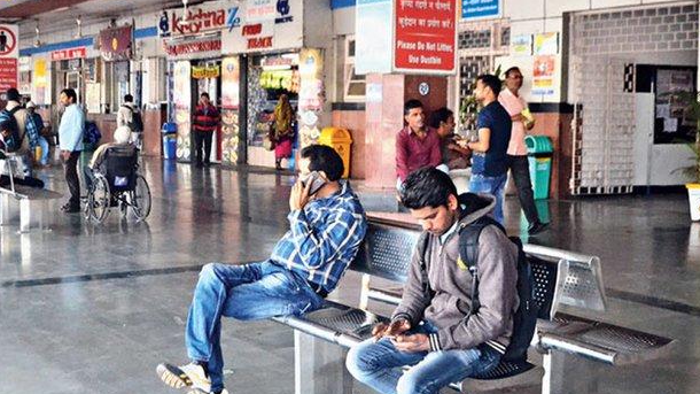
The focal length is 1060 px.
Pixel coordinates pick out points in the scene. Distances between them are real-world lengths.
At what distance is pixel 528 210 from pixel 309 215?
6.08m

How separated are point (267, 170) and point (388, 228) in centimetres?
1557

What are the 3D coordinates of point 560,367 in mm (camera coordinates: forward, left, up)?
(4248, -841, -678)

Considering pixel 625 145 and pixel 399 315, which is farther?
pixel 625 145

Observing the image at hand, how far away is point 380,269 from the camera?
5.00m

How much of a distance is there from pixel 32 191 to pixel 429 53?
4323mm

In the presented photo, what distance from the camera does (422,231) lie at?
14.1 ft

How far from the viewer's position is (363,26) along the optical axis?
10.7 m

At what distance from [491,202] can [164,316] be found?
10.7 ft

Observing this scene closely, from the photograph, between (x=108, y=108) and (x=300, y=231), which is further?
(x=108, y=108)

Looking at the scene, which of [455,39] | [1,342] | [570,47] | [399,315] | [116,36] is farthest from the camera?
[116,36]

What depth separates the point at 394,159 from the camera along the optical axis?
1211cm

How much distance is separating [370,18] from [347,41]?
8498 mm

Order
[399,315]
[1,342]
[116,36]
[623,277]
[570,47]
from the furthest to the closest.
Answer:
[116,36]
[570,47]
[623,277]
[1,342]
[399,315]

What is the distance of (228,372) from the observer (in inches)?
207

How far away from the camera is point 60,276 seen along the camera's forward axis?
8.05 m

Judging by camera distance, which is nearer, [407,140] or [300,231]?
[300,231]

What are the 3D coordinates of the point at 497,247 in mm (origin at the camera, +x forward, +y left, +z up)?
(3697, -513, -175)

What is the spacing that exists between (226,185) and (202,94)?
6426mm

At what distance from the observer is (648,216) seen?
12.5m

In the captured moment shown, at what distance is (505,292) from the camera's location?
145 inches

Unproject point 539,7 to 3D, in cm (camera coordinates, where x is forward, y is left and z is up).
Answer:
(1453, -260, 260)

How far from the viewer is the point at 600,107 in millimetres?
14839
